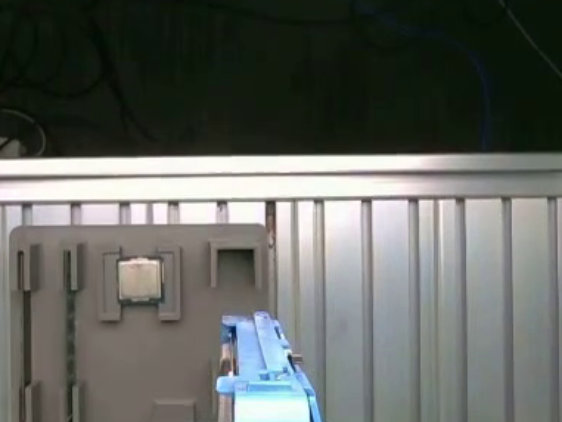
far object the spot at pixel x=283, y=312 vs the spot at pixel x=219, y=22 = the spot at pixel x=219, y=22
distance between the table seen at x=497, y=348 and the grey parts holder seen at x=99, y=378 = 13.1 in
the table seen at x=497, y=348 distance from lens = 19.9 in
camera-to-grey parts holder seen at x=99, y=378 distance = 17.9 in
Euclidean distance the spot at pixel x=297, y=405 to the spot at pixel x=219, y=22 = 51.0 in
